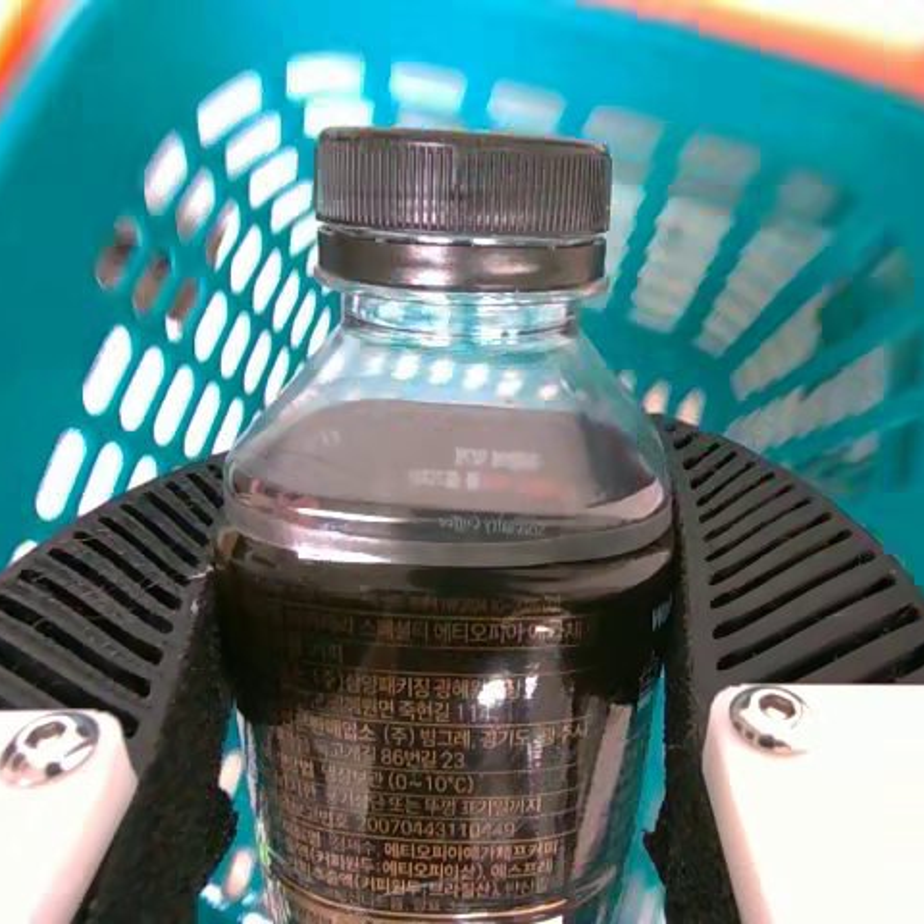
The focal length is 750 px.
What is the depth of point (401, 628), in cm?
8.4
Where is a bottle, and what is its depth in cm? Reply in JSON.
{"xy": [443, 557], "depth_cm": 8.4}
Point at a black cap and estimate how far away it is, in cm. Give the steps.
Pixel: (461, 183)
Opposite edges: (461, 236), (465, 134)
Size in the image = sqrt((465 - 461)^2 + (236 - 134)^2) = 102 px
Real size ≈ 1.1 cm
Distance from the camera = focal length * real size / size in the image = 750 * 1.1 / 102 = 8.1 cm
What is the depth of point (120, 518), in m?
0.101
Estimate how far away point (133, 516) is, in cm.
10.4
